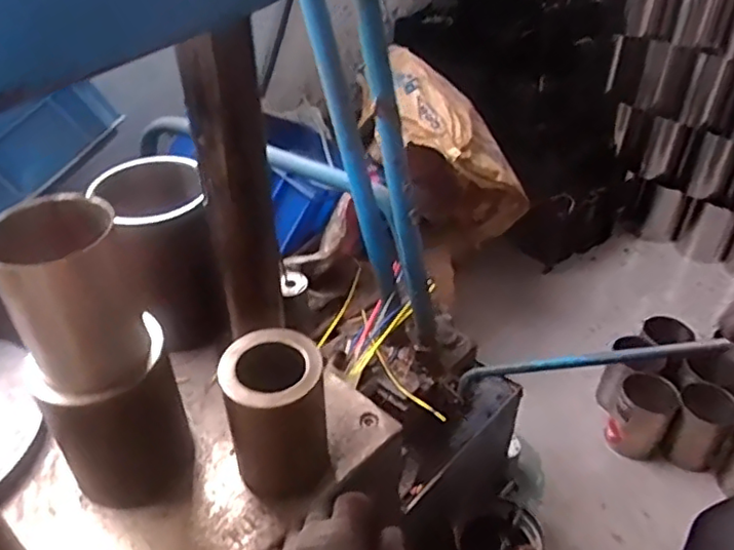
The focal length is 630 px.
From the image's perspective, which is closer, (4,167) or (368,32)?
(368,32)

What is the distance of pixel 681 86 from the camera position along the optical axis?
4.749ft

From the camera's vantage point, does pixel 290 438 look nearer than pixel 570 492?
Yes

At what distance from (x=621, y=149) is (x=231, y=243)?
4.222 feet

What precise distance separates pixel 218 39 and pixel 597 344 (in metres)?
1.17

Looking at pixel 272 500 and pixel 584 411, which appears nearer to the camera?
pixel 272 500

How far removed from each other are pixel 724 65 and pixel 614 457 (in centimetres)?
86.5

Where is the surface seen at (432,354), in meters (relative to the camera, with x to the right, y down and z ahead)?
(0.087, 0.105, 0.837)

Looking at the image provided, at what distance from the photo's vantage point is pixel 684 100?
1460mm

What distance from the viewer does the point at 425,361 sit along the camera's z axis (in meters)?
0.83

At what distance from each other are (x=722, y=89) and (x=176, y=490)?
4.541ft

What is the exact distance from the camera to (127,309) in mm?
519

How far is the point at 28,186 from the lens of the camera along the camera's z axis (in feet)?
2.38

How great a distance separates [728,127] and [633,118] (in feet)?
0.68

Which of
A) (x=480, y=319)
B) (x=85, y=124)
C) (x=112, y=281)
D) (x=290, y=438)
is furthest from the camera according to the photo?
(x=480, y=319)

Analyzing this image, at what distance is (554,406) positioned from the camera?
120.4cm

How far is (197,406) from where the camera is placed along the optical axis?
667mm

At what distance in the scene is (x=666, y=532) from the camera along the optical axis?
1024mm

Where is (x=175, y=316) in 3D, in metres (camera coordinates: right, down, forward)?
(-0.219, 0.047, 0.709)

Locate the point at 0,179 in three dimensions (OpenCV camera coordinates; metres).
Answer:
(-0.418, -0.110, 0.703)

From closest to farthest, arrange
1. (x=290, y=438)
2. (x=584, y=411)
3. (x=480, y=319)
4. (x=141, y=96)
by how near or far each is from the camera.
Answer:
(x=290, y=438) < (x=141, y=96) < (x=584, y=411) < (x=480, y=319)

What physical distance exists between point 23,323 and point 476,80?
143.6 cm

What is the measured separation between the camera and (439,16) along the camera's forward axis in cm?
164.8
